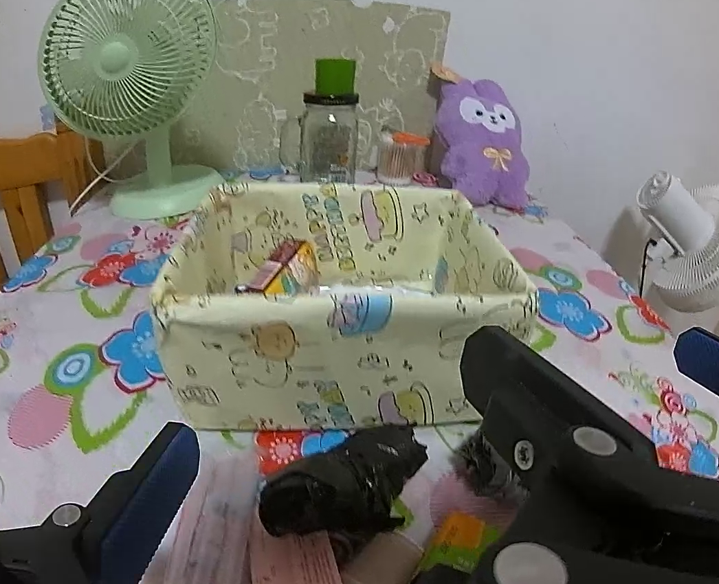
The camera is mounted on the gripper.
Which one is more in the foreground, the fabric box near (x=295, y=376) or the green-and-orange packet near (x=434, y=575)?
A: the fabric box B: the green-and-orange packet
B
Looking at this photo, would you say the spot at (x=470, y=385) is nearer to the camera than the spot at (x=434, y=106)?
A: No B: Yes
B
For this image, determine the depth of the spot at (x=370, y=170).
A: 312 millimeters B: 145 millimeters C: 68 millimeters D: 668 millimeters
D
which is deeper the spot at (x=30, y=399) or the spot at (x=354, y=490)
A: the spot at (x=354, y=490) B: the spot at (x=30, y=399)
B
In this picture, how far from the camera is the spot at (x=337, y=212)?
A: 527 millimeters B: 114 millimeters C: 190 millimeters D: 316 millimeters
D
